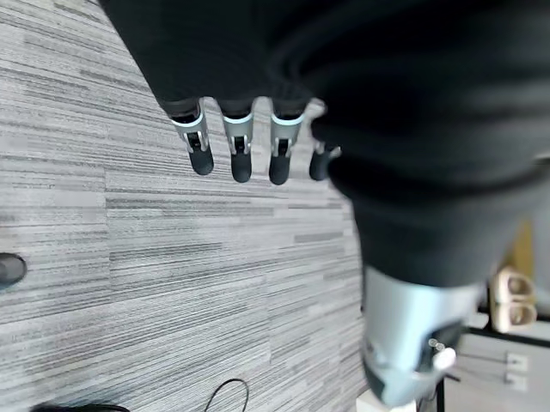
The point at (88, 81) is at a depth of 538mm.
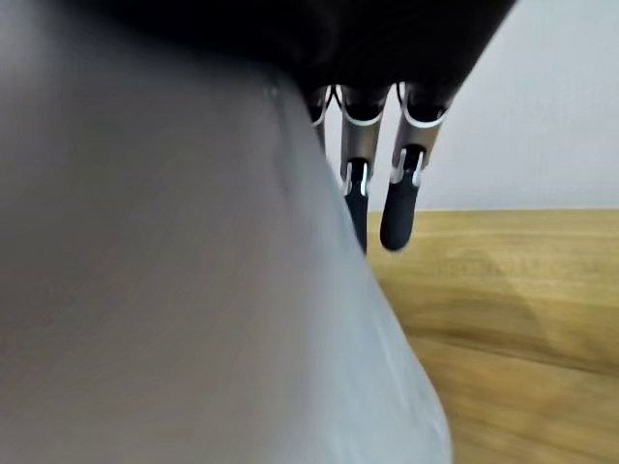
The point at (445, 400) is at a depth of 162mm.
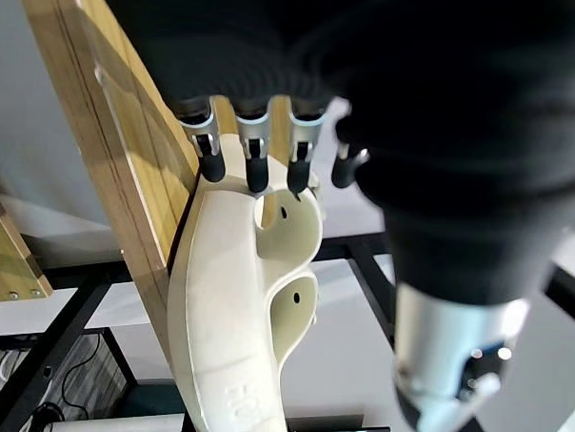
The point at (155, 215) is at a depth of 145mm.
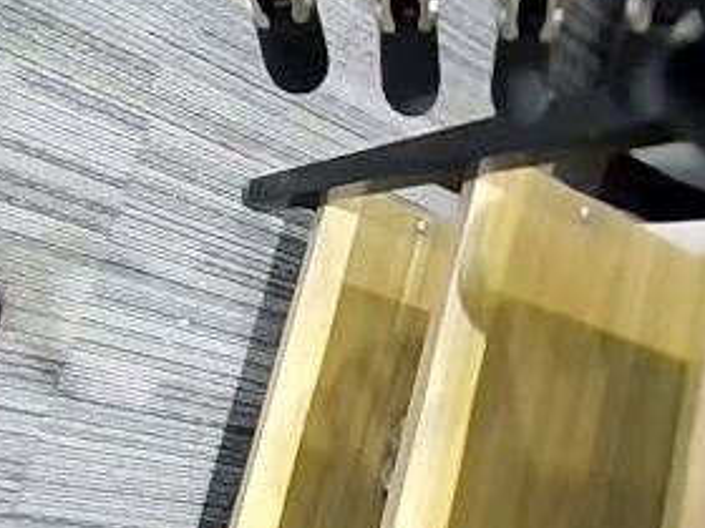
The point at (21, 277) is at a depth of 626mm.
